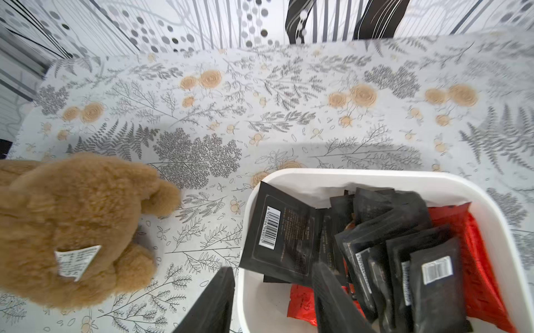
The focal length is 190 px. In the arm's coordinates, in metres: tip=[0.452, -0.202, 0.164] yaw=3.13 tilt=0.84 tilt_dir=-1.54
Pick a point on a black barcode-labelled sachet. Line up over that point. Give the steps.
Black barcode-labelled sachet: at (271, 222)
Spot straight below the gripper: (275, 260)
Error right in the picture: about -0.003 m
Error up in the picture: about 0.032 m
Picture right, in the arm's axes = (cos(yaw), sin(yaw)) = (cos(3.13), sin(3.13)) = (-1.000, 0.012)
Picture up, in the arm's axes = (-sin(yaw), cos(yaw)) = (-0.012, -1.000)
Move = error right * picture right + error up * picture up = -0.003 * (-1.000, 0.012) + 0.032 * (-0.012, -1.000) = (0.003, -0.032) m
Goal = tip + move = (0.452, -0.202) + (0.003, -0.032) = (0.455, -0.234) m
Distance to move = sqrt(0.003^2 + (-0.032)^2) = 0.032 m
Lined up before moving (within 0.02 m)? 0.032 >= 0.02, so no
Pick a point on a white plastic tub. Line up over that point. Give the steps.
White plastic tub: at (312, 185)
Spot straight below the gripper: (275, 260)
Error right in the picture: about 0.044 m
Error up in the picture: about 0.074 m
Picture right, in the arm's axes = (cos(yaw), sin(yaw)) = (cos(3.13), sin(3.13)) = (-1.000, 0.012)
Picture up, in the arm's axes = (-sin(yaw), cos(yaw)) = (-0.012, -1.000)
Move = error right * picture right + error up * picture up = 0.044 * (-1.000, 0.012) + 0.074 * (-0.012, -1.000) = (-0.045, -0.073) m
Goal = tip + move = (0.452, -0.202) + (-0.045, -0.073) = (0.407, -0.275) m
Distance to move = sqrt((-0.045)^2 + (-0.073)^2) = 0.086 m
Lined up before moving (within 0.02 m)? 0.086 >= 0.02, so no
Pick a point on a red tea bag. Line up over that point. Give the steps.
Red tea bag: at (484, 305)
Spot straight below the gripper: (275, 260)
Error right in the picture: about 0.190 m
Error up in the picture: about -0.038 m
Picture right, in the arm's axes = (cos(yaw), sin(yaw)) = (cos(3.13), sin(3.13)) = (-1.000, 0.012)
Picture up, in the arm's axes = (-sin(yaw), cos(yaw)) = (-0.012, -1.000)
Move = error right * picture right + error up * picture up = 0.190 * (-1.000, 0.012) + (-0.038) * (-0.012, -1.000) = (-0.190, 0.040) m
Goal = tip + move = (0.452, -0.202) + (-0.190, 0.040) = (0.262, -0.162) m
Distance to move = sqrt((-0.190)^2 + 0.040^2) = 0.194 m
Lined up before moving (within 0.02 m)? 0.194 >= 0.02, so no
